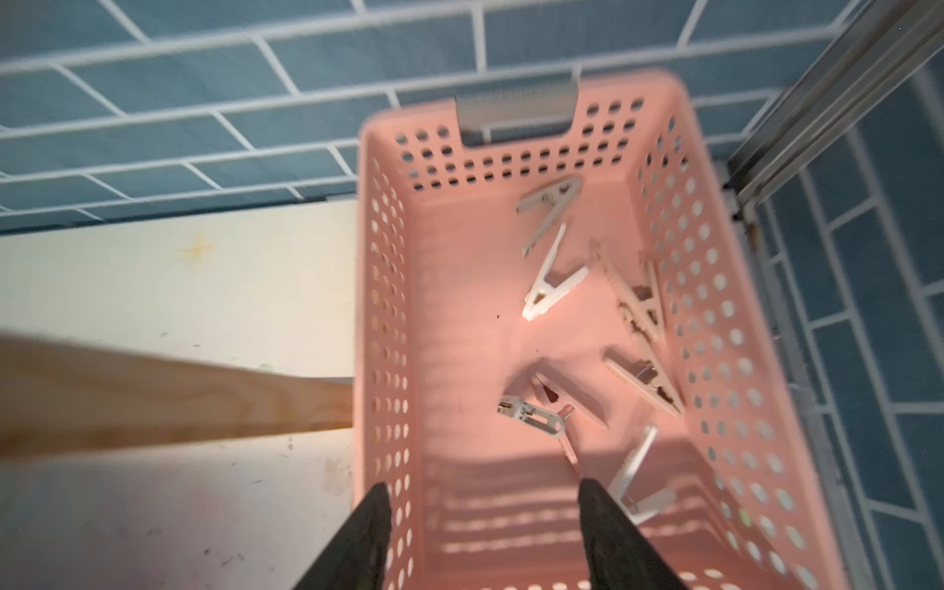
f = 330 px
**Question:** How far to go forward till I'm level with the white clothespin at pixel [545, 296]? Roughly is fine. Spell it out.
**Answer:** Seventeen centimetres

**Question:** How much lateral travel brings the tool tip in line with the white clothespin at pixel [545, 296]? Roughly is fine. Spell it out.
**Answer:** Right: five centimetres

